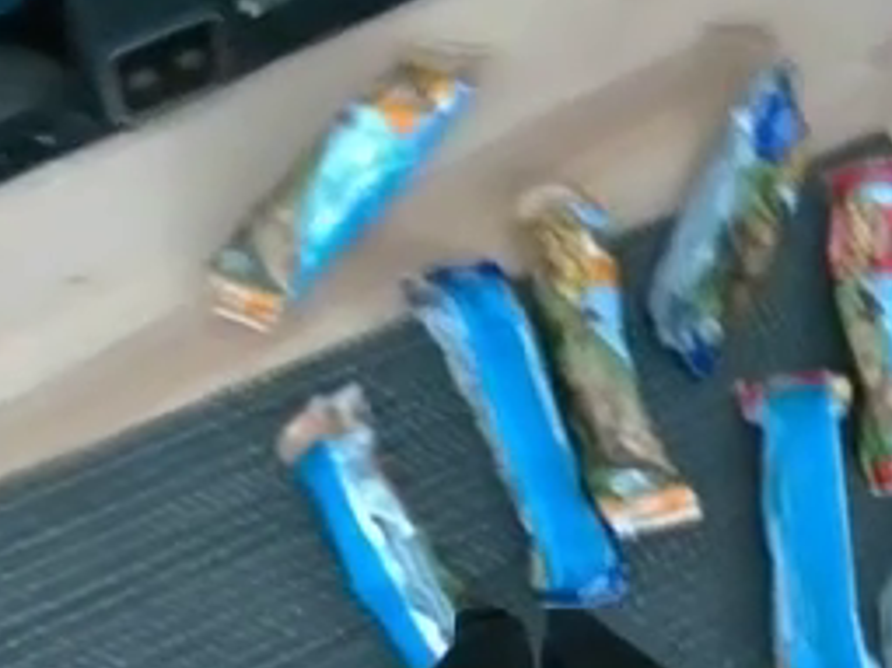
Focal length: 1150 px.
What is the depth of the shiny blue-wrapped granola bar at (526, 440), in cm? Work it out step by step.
True size ≈ 13.1 cm
Endpoints: (451, 266), (597, 603)
Size in pixels = √((597 − 451)² + (603 − 266)²) = 367 px
Depth = focal length × true size ÷ size in pixels = 1150 × 13.1 ÷ 367 = 41.0 cm
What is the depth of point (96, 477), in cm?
39.0
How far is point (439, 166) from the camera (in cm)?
43.3
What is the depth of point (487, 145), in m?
0.438
